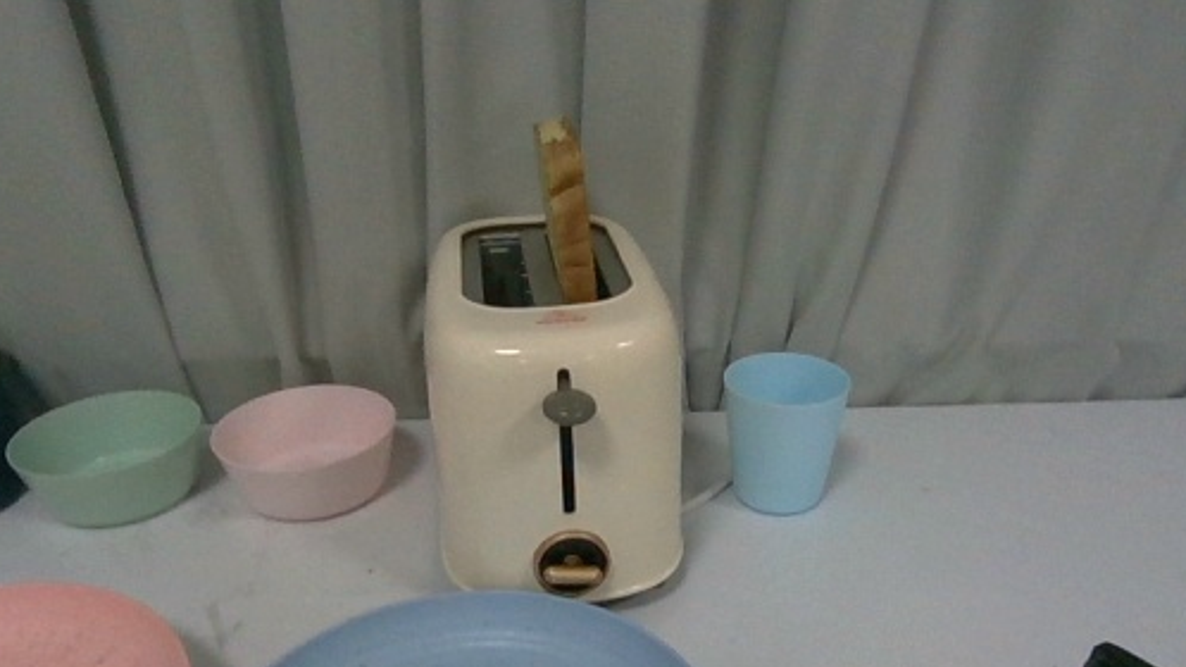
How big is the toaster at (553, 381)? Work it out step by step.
Actual size ≈ 17.8 cm
Edge pixels: (553, 265), (553, 591)
Apparent size = 591 − 265 = 326 px
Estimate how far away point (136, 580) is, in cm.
55.1
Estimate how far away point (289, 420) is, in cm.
66.0
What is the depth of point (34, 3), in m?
0.532
